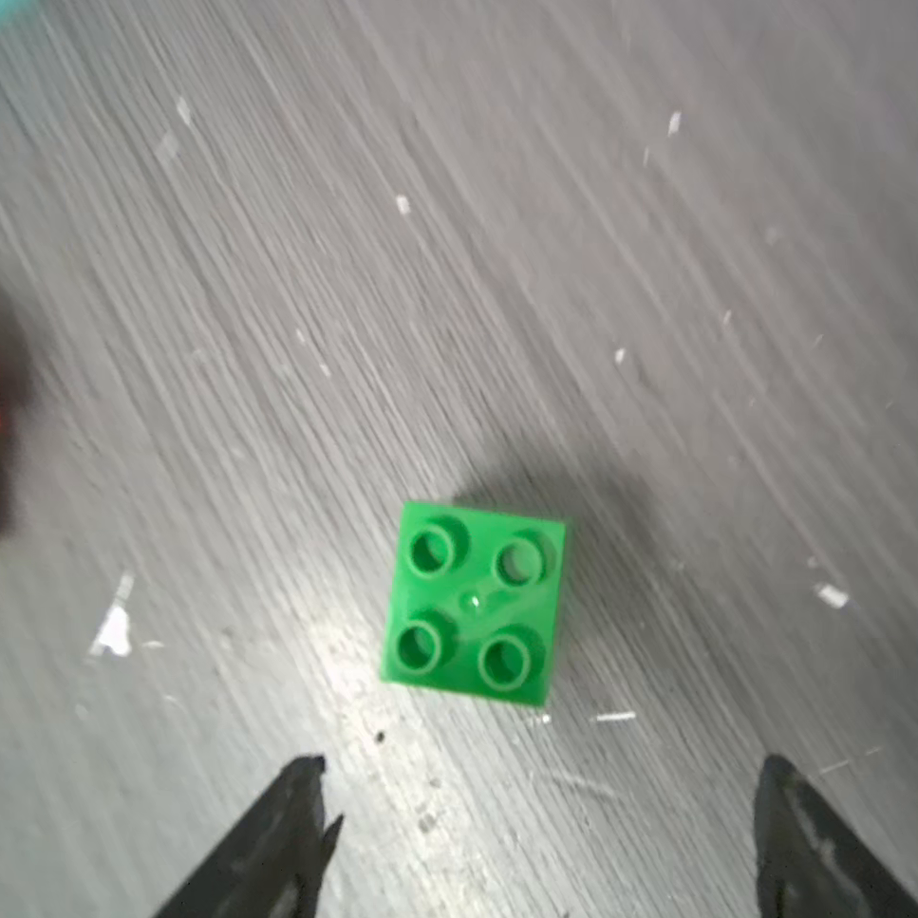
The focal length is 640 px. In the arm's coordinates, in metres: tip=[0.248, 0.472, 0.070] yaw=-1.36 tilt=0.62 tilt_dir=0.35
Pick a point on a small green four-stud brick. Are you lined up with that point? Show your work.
Small green four-stud brick: pixel (474, 604)
Spot straight below the gripper: (576, 691)
Offset right in the picture ~ -0.017 m
Offset up in the picture ~ 0.023 m
Picture right, in the arm's axes = (cos(yaw), sin(yaw)) = (cos(-1.36), sin(-1.36)) = (0.209, -0.978)
Picture up, in the arm's axes = (-sin(yaw), cos(yaw)) = (0.978, 0.209)
Move = offset right * picture right + offset up * picture up = -0.017 * (0.209, -0.978) + 0.023 * (0.978, 0.209) = (0.019, 0.021) m
New position = tip + move = (0.248, 0.472) + (0.019, 0.021) = (0.267, 0.493) m
Distance to move = sqrt(0.019**2 + 0.021**2) = 0.028 m
Lined up (within 0.02 m)? 0.028 >= 0.02, so no
